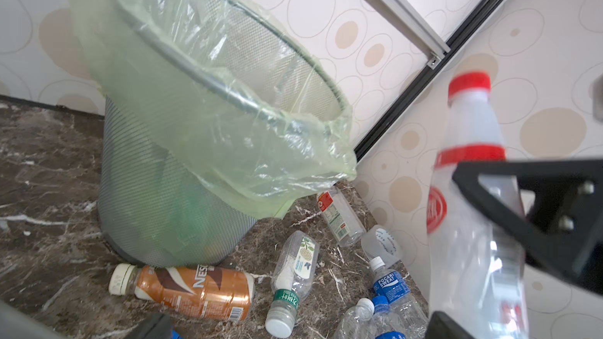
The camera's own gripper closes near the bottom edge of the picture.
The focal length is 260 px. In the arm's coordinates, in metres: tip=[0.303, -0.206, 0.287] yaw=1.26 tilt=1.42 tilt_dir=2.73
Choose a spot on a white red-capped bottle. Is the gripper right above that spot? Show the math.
White red-capped bottle: at (470, 230)
Spot straight below the gripper: below the picture
Error right in the picture: about 0.118 m
Error up in the picture: about 0.075 m
Picture right, in the arm's axes = (cos(yaw), sin(yaw)) = (cos(1.26), sin(1.26)) = (0.306, 0.952)
Picture up, in the arm's axes = (-sin(yaw), cos(yaw)) = (-0.952, 0.306)
Move = error right * picture right + error up * picture up = 0.118 * (0.306, 0.952) + 0.075 * (-0.952, 0.306) = (-0.035, 0.135) m
New position = tip + move = (0.303, -0.206) + (-0.035, 0.135) = (0.268, -0.071) m
Distance to move = sqrt((-0.035)^2 + 0.135^2) = 0.139 m
Lined up (within 0.02 m)? 0.139 >= 0.02, so no
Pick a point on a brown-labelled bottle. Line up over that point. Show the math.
Brown-labelled bottle: at (194, 289)
Spot straight below the gripper: below the picture
Error right in the picture: about 0.001 m
Error up in the picture: about 0.133 m
Picture right, in the arm's axes = (cos(yaw), sin(yaw)) = (cos(1.26), sin(1.26)) = (0.306, 0.952)
Picture up, in the arm's axes = (-sin(yaw), cos(yaw)) = (-0.952, 0.306)
Move = error right * picture right + error up * picture up = 0.001 * (0.306, 0.952) + 0.133 * (-0.952, 0.306) = (-0.126, 0.042) m
New position = tip + move = (0.303, -0.206) + (-0.126, 0.042) = (0.177, -0.164) m
Distance to move = sqrt((-0.126)^2 + 0.042^2) = 0.133 m
Lined up to begin with (within 0.02 m)? 0.133 >= 0.02, so no
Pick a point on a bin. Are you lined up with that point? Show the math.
Bin: at (169, 210)
Spot straight below the gripper: below the picture
Error right in the picture: about -0.061 m
Error up in the picture: about 0.156 m
Picture right, in the arm's axes = (cos(yaw), sin(yaw)) = (cos(1.26), sin(1.26)) = (0.306, 0.952)
Picture up, in the arm's axes = (-sin(yaw), cos(yaw)) = (-0.952, 0.306)
Move = error right * picture right + error up * picture up = -0.061 * (0.306, 0.952) + 0.156 * (-0.952, 0.306) = (-0.167, -0.010) m
New position = tip + move = (0.303, -0.206) + (-0.167, -0.010) = (0.136, -0.216) m
Distance to move = sqrt((-0.167)^2 + (-0.010)^2) = 0.167 m
Lined up (within 0.02 m)? 0.167 >= 0.02, so no
